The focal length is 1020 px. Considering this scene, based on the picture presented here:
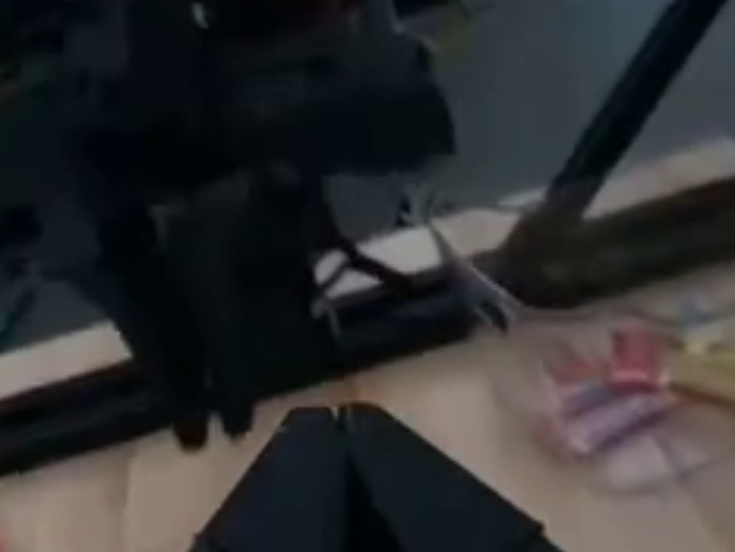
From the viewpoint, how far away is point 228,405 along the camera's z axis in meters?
0.332

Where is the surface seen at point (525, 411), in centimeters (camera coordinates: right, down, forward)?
(8.3, 7.3, 56.5)

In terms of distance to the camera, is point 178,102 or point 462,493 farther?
point 178,102

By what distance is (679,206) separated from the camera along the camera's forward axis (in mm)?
699

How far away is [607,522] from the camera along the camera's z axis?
47.8cm

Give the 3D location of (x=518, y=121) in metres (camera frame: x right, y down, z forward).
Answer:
(0.428, -0.449, 3.054)

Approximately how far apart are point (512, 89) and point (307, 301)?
278.9 centimetres

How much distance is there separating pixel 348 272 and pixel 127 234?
0.408 meters

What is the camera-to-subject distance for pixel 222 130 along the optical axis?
1.032ft

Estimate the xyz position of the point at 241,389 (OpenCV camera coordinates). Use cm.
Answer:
(-4.2, 3.7, 33.1)

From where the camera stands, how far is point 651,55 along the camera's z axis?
606mm

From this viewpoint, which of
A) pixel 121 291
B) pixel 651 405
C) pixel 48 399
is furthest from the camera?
pixel 48 399

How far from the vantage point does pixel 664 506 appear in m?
0.480

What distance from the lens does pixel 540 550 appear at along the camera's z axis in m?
0.075

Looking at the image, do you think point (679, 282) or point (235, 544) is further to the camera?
point (679, 282)

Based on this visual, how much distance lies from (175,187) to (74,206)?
0.032 metres

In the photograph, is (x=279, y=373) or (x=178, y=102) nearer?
(x=178, y=102)

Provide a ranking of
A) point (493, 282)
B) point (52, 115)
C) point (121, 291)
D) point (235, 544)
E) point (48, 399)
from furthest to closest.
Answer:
point (48, 399) → point (493, 282) → point (121, 291) → point (52, 115) → point (235, 544)

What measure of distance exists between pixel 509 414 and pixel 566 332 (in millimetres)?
67

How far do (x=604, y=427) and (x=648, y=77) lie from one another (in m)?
0.210

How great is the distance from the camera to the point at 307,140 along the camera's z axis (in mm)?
296

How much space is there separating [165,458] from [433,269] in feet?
0.719

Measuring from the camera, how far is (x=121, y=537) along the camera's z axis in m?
0.549
